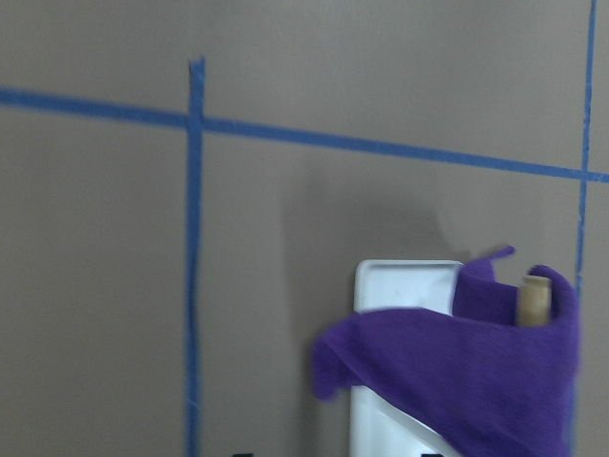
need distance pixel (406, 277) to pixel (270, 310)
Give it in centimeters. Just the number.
12.1
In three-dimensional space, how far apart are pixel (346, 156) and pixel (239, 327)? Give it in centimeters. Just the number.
15.2
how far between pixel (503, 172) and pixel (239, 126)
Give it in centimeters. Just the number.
25.6
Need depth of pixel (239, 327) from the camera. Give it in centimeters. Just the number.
31.7
